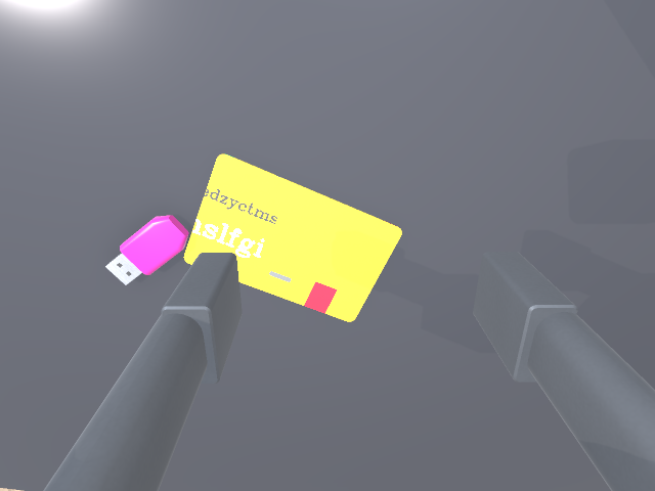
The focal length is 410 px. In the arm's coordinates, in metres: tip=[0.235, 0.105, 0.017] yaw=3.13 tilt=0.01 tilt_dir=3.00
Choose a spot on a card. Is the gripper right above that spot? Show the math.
Card: at (292, 238)
Going straight down, the gripper lands at: (345, 214)
Gap right in the image ≈ -0.024 m
Gap up in the image ≈ -0.011 m
Image right, in the arm's axes = (cos(yaw), sin(yaw)) = (cos(3.13), sin(3.13)) = (-1.000, 0.012)
Image up, in the arm's axes = (-sin(yaw), cos(yaw)) = (-0.012, -1.000)
Move = gap right * image right + gap up * image up = -0.024 * (-1.000, 0.012) + (-0.011) * (-0.012, -1.000) = (0.024, 0.011) m
Goal = tip + move = (0.235, 0.105) + (0.024, 0.011) = (0.259, 0.116) m
Distance to move = sqrt(0.024^2 + 0.011^2) = 0.026 m
Lined up (within 0.02 m)? 0.026 >= 0.02, so no
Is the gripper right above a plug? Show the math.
Plug: at (148, 249)
Going straight down, the gripper lands at: (345, 214)
Gap right in the image ≈ -0.085 m
Gap up in the image ≈ -0.012 m
Image right, in the arm's axes = (cos(yaw), sin(yaw)) = (cos(3.13), sin(3.13)) = (-1.000, 0.012)
Image up, in the arm's axes = (-sin(yaw), cos(yaw)) = (-0.012, -1.000)
Move = gap right * image right + gap up * image up = -0.085 * (-1.000, 0.012) + (-0.012) * (-0.012, -1.000) = (0.085, 0.011) m
Goal = tip + move = (0.235, 0.105) + (0.085, 0.011) = (0.320, 0.116) m
Distance to move = sqrt(0.085^2 + 0.011^2) = 0.086 m
Lined up (within 0.02 m)? 0.086 >= 0.02, so no
